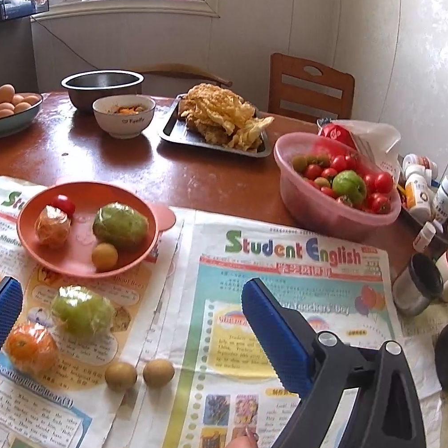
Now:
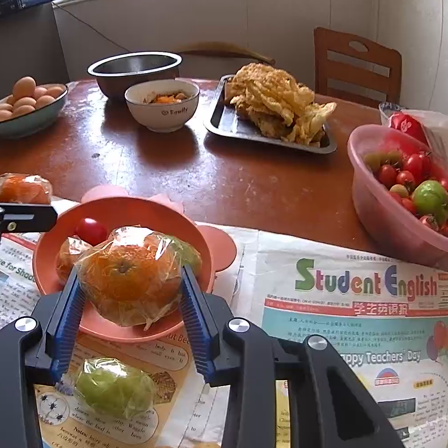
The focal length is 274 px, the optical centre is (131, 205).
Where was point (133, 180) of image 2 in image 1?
[96, 174]
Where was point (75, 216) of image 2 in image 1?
[49, 195]
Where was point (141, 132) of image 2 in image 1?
[103, 138]
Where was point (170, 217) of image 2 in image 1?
[126, 197]
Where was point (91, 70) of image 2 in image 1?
[64, 83]
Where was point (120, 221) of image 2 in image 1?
[85, 199]
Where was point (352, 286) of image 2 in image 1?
[275, 251]
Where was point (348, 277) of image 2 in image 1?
[272, 244]
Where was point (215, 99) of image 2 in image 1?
[170, 113]
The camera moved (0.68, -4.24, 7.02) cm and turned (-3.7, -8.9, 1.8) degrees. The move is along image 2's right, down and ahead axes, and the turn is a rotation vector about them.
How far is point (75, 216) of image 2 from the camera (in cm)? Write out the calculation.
Same point in image 1: (49, 195)
Lens distortion: small
With the camera's turn undone = (49, 195) rotated by (3.7, 8.9, -1.8) degrees = (93, 180)
Shift in y = 180 - 216 = -36 px
Pixels from centre = 180 - 205 = -25 px
Depth = (focal length × move down - pixels from centre × move ahead) / shift = (274 × (-4.24) - (-25) × 7.02) / (-36) = (-1161.76 - (-175.5)) / (-36) = -986.26 / (-36) = 27.4 cm
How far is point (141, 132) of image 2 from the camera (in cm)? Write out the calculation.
Same point in image 1: (103, 138)
Lens distortion: small
With the camera's turn undone = (103, 138) rotated by (3.7, 8.9, -1.8) degrees = (143, 119)
Shift in y = 119 - 132 = -13 px
Pixels from centre = 119 - 205 = -86 px
Depth = (focal length × move down - pixels from centre × move ahead) / shift = (274 × (-4.24) - (-86) × 7.02) / (-13) = (-1161.76 - (-603.72)) / (-13) = -558.04 / (-13) = 42.9 cm
